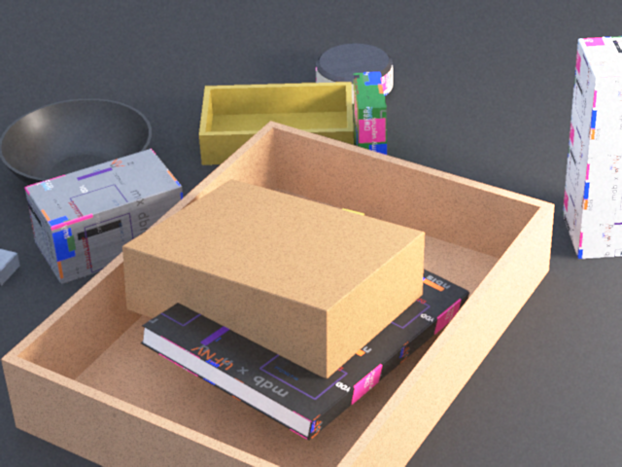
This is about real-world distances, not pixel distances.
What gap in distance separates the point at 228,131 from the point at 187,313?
35.1 centimetres

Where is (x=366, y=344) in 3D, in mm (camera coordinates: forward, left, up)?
(1137, -45, -90)

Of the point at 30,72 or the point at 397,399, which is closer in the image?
the point at 397,399

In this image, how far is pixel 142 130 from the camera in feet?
4.773

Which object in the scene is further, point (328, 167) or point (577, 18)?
point (577, 18)

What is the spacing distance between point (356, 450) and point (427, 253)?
13.47 inches

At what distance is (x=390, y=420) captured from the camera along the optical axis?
1052mm

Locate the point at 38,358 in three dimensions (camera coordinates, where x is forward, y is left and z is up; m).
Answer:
(1.144, 0.222, -0.102)

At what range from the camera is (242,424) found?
1.149m

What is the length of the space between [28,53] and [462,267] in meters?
0.646

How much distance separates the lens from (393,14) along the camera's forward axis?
67.47 inches

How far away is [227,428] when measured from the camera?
45.10 inches

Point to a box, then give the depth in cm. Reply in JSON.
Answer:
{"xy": [99, 211], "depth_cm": 128.7}

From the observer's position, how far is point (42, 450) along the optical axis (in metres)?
1.137

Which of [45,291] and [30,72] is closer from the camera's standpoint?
[45,291]

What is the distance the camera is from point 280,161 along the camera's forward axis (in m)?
1.396

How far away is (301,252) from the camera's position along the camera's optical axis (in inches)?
45.17

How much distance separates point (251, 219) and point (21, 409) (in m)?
0.247
